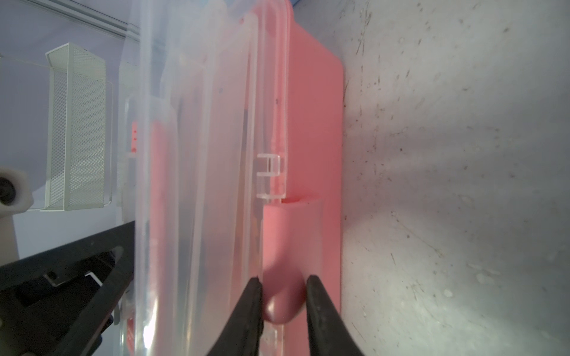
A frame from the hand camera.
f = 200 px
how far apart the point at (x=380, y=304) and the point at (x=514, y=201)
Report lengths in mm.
I get 91mm.

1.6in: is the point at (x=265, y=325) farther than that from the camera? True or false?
True

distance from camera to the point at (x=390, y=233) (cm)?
It's about 13.0cm away.

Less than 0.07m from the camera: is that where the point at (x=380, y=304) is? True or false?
False

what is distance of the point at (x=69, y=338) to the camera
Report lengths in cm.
About 9.8cm.

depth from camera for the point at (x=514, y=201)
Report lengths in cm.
Roughly 9.1cm.

